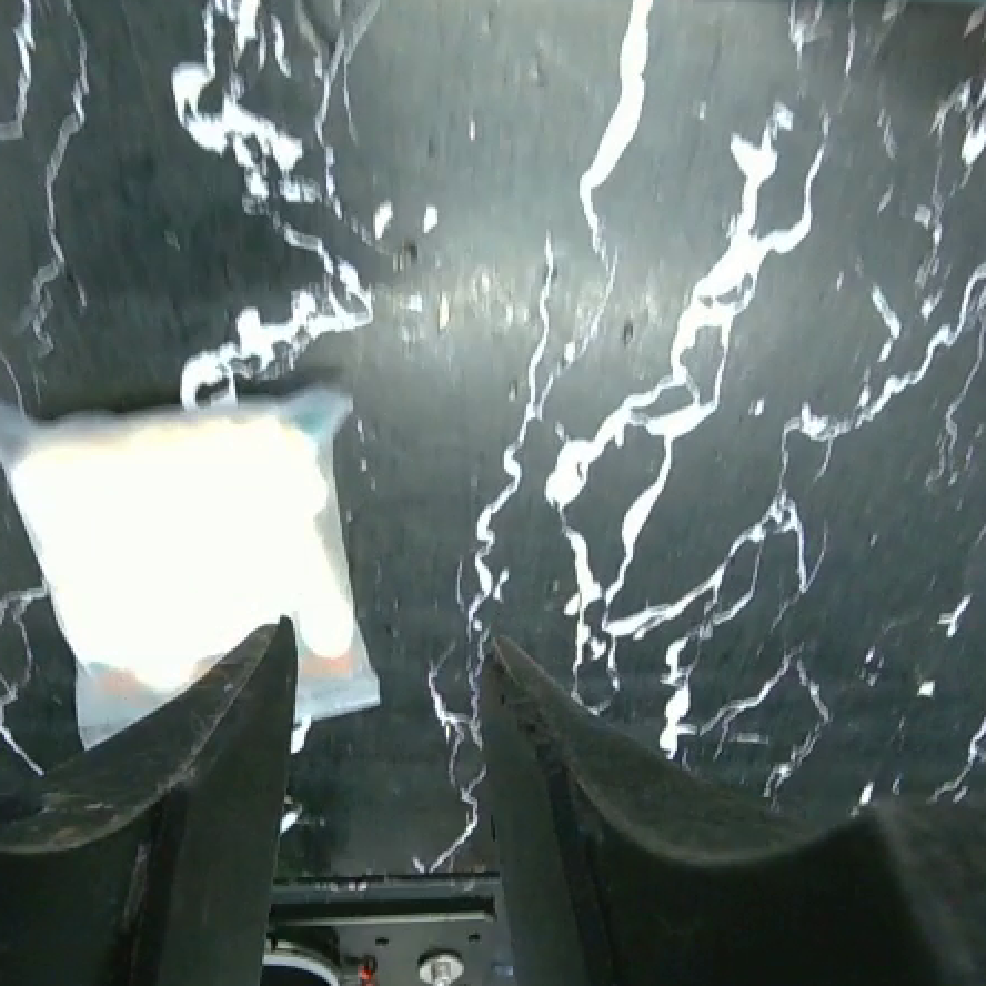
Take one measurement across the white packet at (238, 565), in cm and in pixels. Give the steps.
True size: about 8.5 cm
Endpoints: (42, 584), (345, 556)
Size in pixels = sqrt((345 - 42)^2 + (584 - 556)^2) = 304 px
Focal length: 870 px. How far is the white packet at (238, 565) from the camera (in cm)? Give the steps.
Depth = focal length * true size / size in pixels = 870 * 8.5 / 304 = 24.3 cm
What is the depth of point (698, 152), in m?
0.213
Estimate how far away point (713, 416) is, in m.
0.253
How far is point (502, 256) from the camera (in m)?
0.222
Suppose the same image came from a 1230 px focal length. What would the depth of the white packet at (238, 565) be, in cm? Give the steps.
Depth = focal length * true size / size in pixels = 1230 * 8.5 / 304 = 34.4 cm
